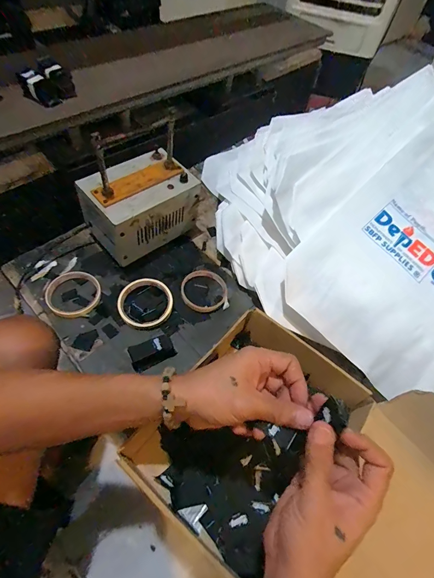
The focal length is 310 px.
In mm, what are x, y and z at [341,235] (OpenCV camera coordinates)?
(208, -90, 526)

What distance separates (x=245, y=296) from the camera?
57.8 centimetres

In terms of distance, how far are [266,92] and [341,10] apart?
2.338 feet

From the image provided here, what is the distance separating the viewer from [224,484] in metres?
0.397

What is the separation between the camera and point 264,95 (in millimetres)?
840

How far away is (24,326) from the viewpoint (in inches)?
17.15

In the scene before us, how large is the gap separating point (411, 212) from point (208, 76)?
50.8 cm

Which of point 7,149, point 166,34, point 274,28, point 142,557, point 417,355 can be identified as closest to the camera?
point 417,355

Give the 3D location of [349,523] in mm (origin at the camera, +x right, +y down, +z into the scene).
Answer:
(104, 183, 245)

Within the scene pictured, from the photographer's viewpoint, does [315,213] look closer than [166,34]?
Yes

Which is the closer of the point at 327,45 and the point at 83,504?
the point at 83,504

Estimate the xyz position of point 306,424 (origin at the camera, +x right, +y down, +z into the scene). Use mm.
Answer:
(81, 122, 281)

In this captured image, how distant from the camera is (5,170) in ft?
1.951

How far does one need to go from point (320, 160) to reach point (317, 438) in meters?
0.466

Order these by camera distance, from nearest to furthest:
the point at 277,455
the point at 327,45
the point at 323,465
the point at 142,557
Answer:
1. the point at 323,465
2. the point at 277,455
3. the point at 142,557
4. the point at 327,45

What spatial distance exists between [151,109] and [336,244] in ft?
1.544

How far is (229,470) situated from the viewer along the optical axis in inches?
15.97

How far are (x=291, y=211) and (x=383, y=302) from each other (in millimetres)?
208

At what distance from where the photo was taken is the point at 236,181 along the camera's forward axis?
61.8 centimetres

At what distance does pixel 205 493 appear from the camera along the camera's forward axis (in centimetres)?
39.2

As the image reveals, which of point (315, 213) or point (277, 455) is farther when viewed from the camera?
point (315, 213)

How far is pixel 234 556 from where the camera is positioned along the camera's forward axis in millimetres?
354

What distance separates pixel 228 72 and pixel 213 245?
41.9 cm
